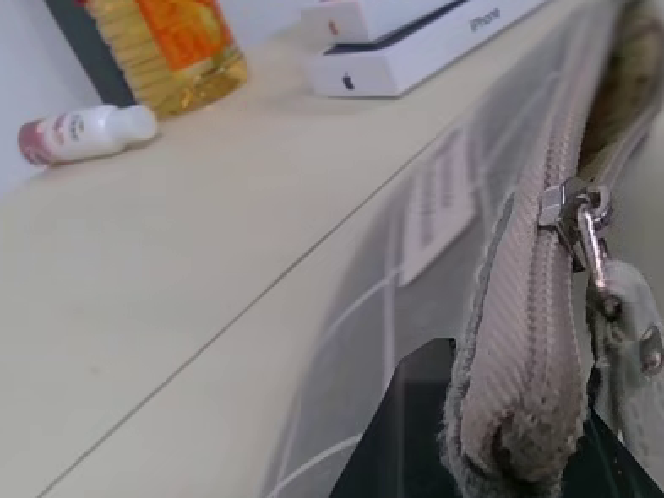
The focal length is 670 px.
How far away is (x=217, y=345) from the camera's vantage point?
0.252 m

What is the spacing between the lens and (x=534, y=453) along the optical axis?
0.187 ft

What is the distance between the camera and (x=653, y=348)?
8.3 centimetres

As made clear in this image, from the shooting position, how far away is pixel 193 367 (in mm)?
246

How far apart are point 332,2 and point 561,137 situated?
1.293 feet

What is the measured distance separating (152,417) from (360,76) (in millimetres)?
280

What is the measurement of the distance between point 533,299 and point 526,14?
46.3 cm

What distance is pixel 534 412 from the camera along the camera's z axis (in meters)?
0.058

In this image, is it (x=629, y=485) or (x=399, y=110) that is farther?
(x=399, y=110)

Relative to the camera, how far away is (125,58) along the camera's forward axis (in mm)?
572

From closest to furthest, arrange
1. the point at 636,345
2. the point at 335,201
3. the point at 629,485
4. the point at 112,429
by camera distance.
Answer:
the point at 629,485
the point at 636,345
the point at 112,429
the point at 335,201

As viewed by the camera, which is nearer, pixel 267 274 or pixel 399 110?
pixel 267 274

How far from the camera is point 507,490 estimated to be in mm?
57

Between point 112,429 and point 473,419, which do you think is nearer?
point 473,419

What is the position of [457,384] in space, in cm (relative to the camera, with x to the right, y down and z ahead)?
(1.3, 1.4, 6.6)

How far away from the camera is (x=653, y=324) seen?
8.2 centimetres

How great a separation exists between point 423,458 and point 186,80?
21.52 inches

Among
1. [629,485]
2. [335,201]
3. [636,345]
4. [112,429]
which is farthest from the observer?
[335,201]

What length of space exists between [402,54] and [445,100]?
0.170 ft

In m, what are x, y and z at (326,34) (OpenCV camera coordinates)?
(-0.002, -0.148, 0.478)

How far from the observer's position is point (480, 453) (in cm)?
5.8

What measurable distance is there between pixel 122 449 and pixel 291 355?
0.062 meters

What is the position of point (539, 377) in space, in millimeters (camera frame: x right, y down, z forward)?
(19, 12, 60)
